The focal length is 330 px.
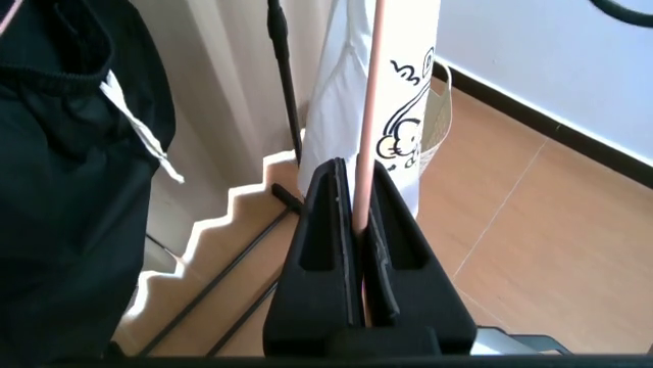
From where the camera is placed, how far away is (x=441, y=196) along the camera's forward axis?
4.397ft

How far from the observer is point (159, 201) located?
1009 millimetres

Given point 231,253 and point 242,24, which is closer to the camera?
point 242,24

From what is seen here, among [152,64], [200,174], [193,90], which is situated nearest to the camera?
[152,64]

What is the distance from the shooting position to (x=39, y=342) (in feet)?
1.044

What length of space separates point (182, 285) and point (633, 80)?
1.713 meters

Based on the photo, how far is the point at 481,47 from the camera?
4.610ft

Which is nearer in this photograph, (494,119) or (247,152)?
(247,152)

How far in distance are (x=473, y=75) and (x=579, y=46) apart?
0.421 m

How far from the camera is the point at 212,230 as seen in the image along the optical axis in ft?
4.367

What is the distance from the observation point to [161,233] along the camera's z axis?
105.4 cm

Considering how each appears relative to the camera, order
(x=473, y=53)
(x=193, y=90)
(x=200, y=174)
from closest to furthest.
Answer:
(x=193, y=90) → (x=200, y=174) → (x=473, y=53)

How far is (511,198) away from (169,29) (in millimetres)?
1288

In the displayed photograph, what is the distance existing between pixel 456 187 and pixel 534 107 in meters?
0.495

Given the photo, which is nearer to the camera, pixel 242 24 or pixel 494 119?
pixel 242 24

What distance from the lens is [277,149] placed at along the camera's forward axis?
1.435 meters

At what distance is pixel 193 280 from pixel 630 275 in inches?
60.10

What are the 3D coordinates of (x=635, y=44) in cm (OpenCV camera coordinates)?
(96.8, -43.2, 104.0)

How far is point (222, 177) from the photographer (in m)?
1.260

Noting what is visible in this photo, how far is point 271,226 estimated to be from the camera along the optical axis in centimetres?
130.7

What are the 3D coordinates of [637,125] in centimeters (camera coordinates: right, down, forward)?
(111.2, -20.5, 118.3)

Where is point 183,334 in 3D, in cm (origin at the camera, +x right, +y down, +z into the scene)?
(-48.7, 52.1, 113.8)

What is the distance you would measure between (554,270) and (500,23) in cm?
93.6
